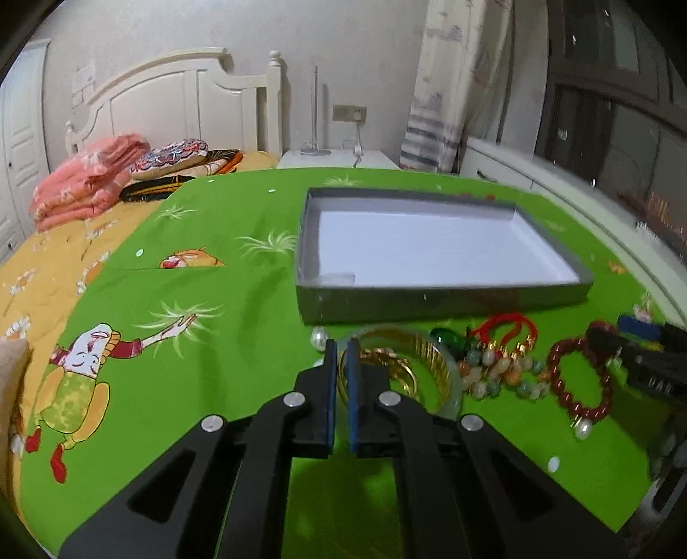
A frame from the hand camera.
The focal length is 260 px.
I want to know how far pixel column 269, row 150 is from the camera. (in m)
Roughly 1.215 m from the viewpoint.
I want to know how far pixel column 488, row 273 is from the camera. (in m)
Roughly 0.224 m from the viewpoint.
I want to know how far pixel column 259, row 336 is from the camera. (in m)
Roughly 0.165 m from the viewpoint.
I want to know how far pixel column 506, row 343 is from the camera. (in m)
Roughly 0.164 m from the viewpoint.
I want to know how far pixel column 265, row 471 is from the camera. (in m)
Roughly 0.048 m from the viewpoint.
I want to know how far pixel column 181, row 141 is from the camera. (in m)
Roughly 0.908 m from the viewpoint.
